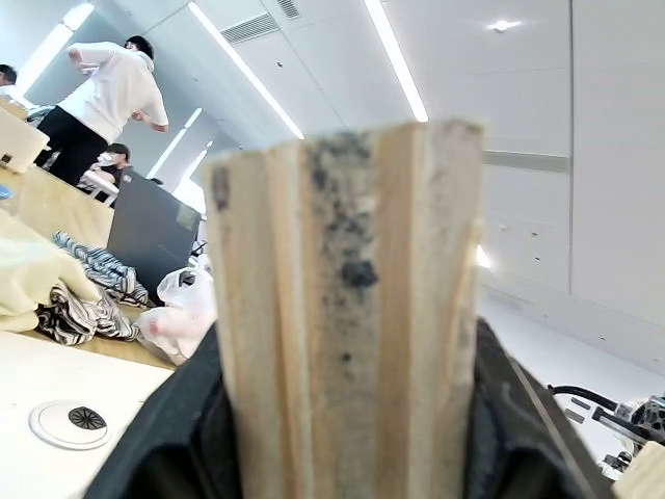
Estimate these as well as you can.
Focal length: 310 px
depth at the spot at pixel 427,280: 5.7 cm
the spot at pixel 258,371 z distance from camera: 6.2 cm
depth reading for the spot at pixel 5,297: 29.0 cm
